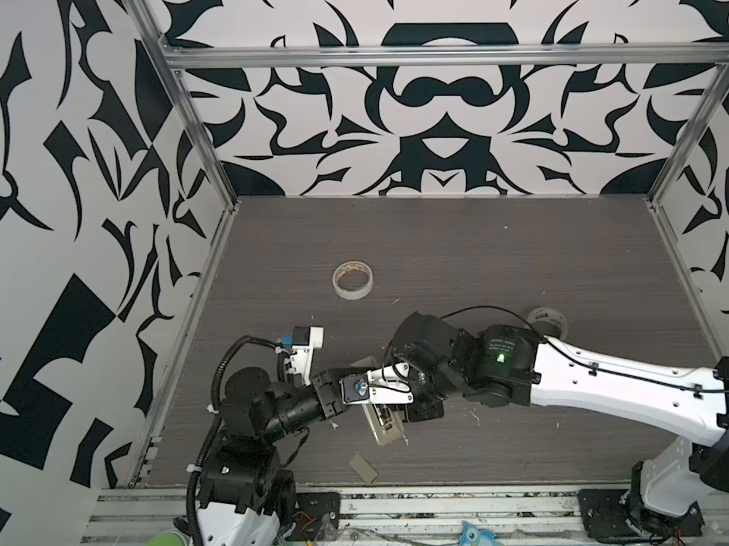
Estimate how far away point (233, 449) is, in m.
0.60
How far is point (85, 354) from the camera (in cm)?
75.0
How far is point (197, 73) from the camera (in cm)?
99.2
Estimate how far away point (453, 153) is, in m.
1.17
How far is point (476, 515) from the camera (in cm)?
76.6
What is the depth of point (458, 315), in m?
0.61
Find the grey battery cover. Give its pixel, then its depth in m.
(357, 462), 0.811 m
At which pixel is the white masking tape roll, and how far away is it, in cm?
(352, 280), 105.2 cm
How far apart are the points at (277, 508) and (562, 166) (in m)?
1.00
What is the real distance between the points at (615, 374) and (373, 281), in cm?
66.5
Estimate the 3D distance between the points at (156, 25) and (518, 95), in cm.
77.1
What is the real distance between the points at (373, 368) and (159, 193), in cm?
62.1
